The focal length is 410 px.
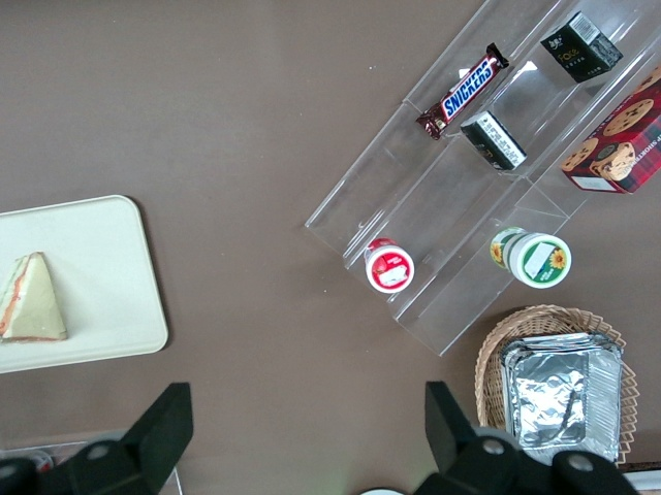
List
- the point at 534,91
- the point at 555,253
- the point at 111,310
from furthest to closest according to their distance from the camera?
1. the point at 111,310
2. the point at 534,91
3. the point at 555,253

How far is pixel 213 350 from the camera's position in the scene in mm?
660

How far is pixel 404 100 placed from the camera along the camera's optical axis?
579mm

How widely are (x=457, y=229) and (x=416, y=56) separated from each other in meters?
0.25

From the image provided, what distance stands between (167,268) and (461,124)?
1.549 ft

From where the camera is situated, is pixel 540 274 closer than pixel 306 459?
Yes

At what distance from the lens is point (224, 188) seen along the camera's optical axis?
610 millimetres

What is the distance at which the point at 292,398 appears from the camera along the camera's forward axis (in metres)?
0.67

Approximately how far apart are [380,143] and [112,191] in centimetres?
40.4

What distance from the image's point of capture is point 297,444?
0.69 meters

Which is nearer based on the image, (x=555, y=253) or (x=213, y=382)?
(x=555, y=253)

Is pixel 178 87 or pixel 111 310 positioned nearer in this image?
pixel 178 87

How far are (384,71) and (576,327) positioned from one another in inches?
18.29

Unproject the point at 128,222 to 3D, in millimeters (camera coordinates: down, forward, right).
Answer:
(-34, 619, -313)

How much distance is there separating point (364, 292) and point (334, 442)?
0.871 feet

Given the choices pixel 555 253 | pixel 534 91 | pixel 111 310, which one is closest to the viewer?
pixel 555 253

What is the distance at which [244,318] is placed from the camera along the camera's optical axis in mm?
648

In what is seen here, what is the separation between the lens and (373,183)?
60.5 cm

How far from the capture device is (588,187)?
49.4cm

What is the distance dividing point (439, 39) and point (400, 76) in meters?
0.07

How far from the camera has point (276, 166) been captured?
0.60 m

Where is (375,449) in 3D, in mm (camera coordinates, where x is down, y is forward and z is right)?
(343, 687, 64)

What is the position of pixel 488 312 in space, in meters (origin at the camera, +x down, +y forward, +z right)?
(0.108, 0.643, 0.237)
